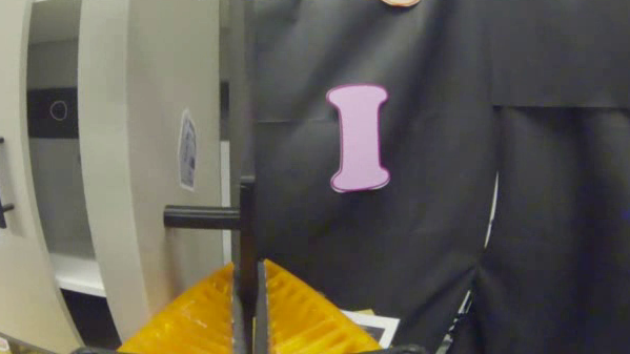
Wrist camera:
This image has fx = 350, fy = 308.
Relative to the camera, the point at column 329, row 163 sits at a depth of 89.6 centimeters.
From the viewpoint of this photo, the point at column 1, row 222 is 27.3 centimeters away.
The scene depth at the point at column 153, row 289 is 10.0 centimeters.
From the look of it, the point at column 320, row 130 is 87.1 centimeters from the camera.
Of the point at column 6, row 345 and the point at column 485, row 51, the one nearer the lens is the point at column 6, row 345.
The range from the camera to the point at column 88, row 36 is 7.0 centimeters.
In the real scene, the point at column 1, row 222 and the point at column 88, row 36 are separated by 38.7 centimeters, point to point.
